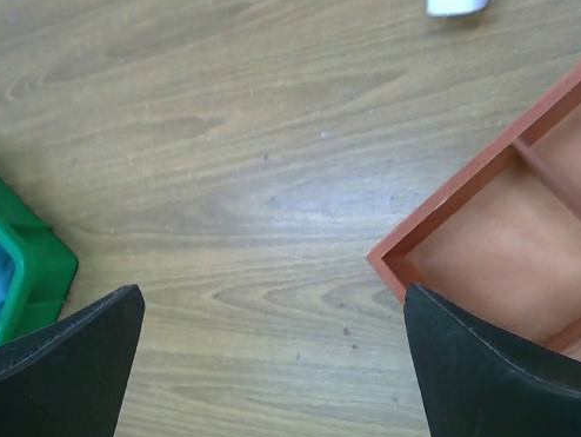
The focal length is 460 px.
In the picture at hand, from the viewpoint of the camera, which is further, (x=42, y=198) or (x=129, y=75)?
(x=42, y=198)

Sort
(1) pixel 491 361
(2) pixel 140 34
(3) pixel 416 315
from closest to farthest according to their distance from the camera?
(1) pixel 491 361 → (3) pixel 416 315 → (2) pixel 140 34

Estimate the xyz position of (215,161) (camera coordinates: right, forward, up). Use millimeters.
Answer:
(-56, 348, 42)

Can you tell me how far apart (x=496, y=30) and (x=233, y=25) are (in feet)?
0.601

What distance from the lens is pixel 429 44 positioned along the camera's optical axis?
272mm

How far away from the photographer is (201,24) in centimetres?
35.9

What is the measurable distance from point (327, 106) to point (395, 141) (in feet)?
0.174

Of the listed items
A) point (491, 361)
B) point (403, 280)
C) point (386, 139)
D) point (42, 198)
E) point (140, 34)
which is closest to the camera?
point (491, 361)

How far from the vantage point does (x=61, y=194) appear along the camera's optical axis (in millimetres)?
440

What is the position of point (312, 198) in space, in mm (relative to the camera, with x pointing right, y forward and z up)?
(14, 307, 13)

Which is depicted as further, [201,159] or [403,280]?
[201,159]

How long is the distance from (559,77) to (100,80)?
14.18 inches

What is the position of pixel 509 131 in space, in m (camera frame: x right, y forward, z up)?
(0.098, 0.206, 0.039)

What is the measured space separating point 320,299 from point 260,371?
72 millimetres

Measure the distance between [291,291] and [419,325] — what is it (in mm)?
186

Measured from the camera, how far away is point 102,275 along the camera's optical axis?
1.339ft

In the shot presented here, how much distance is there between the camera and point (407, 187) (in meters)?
0.276

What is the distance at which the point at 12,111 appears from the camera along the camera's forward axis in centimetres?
48.5

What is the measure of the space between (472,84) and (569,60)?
4.8cm

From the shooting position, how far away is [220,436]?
33.9cm

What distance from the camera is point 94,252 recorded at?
0.414 meters

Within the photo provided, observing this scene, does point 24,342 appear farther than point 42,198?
No

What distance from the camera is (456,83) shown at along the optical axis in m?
0.264
